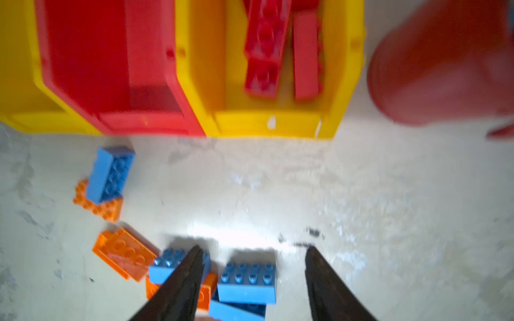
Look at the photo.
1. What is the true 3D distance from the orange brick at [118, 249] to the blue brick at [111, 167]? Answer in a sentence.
It's about 101 millimeters.
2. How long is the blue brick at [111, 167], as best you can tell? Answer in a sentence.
It comes to about 68 millimeters.
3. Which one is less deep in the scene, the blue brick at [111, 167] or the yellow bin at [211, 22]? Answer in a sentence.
It looks like the yellow bin is nearer.
